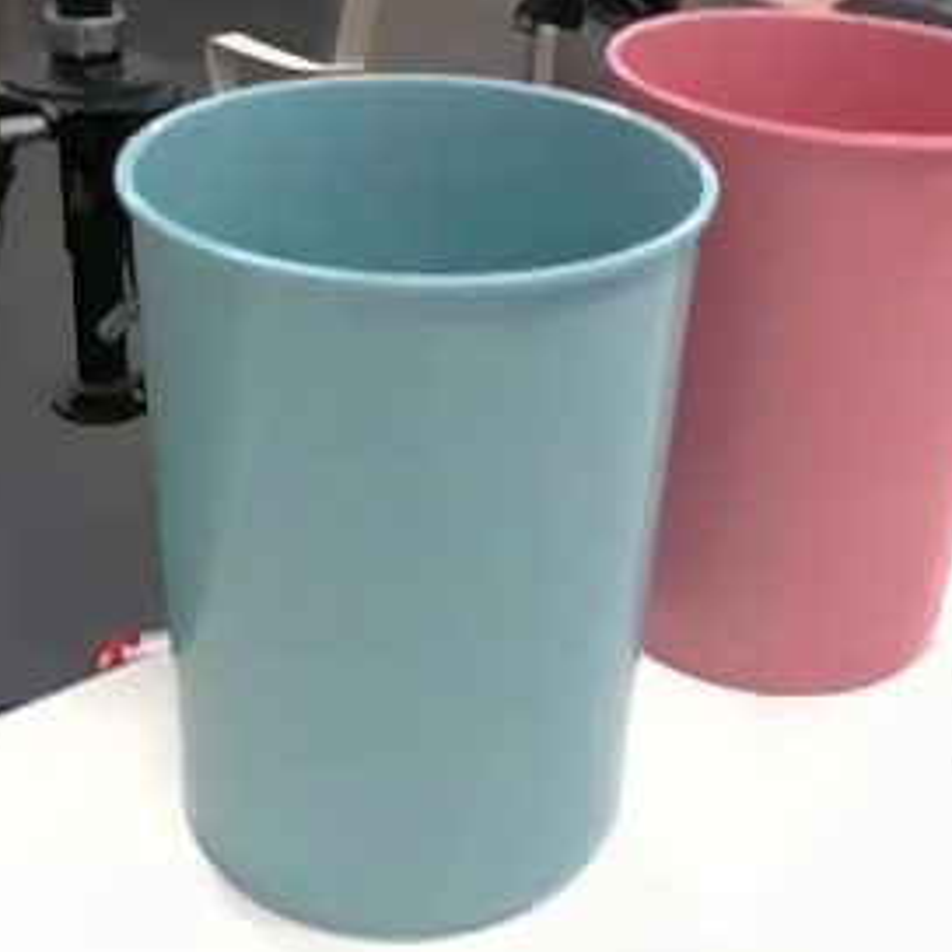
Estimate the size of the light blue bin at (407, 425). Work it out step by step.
Actual span ~ 26.4 cm
Edge pixels: (406, 79), (495, 917)
Span in the image = sqrt((495 - 406)**2 + (917 - 79)**2) = 843 px
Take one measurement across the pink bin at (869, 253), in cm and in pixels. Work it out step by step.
Actual span ~ 26.3 cm
Edge pixels: (845, 19), (845, 687)
Span in the image = 687 - 19 = 668 px
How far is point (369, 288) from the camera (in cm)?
30.9
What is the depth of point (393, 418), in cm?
32.5
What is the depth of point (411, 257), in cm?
46.3
